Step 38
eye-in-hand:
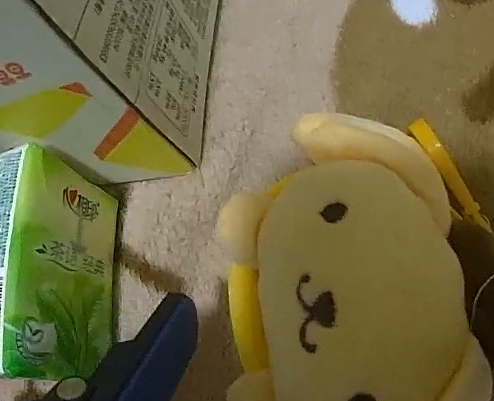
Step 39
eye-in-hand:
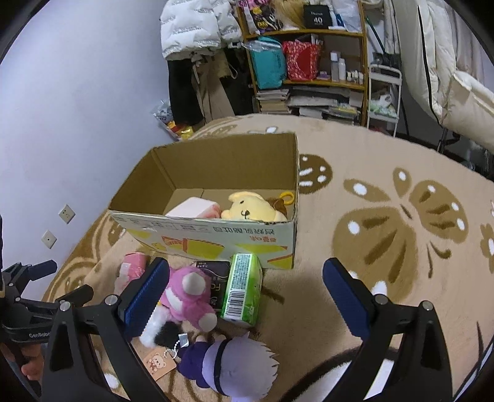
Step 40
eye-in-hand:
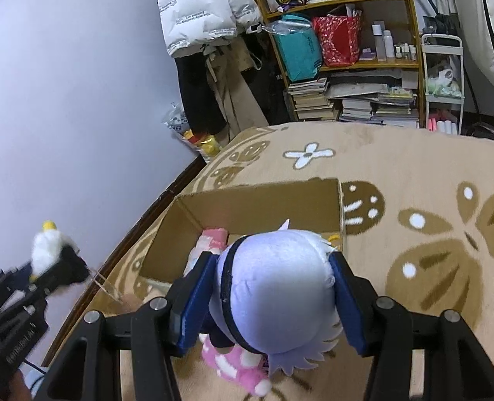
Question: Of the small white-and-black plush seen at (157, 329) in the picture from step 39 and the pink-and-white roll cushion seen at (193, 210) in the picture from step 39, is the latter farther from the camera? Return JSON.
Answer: {"estimate": true}

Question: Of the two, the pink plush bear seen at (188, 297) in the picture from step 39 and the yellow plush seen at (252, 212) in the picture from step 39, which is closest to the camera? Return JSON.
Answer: {"estimate": "pink plush bear"}

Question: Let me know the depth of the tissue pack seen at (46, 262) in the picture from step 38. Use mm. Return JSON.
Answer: {"estimate_mm": 131}

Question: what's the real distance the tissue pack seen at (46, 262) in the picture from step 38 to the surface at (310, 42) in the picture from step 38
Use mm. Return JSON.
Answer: {"estimate_mm": 131}

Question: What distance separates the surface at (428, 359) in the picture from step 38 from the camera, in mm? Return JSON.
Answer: {"estimate_mm": 87}

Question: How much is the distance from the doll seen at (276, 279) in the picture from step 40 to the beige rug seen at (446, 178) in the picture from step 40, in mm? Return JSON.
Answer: {"estimate_mm": 412}

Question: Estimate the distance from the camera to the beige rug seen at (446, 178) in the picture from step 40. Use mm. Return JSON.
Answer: {"estimate_mm": 315}

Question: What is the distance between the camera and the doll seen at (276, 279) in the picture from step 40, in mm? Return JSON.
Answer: {"estimate_mm": 96}

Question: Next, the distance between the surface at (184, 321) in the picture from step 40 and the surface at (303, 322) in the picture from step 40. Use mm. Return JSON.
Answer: {"estimate_mm": 52}

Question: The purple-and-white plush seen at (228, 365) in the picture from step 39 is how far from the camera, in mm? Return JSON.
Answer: {"estimate_mm": 125}

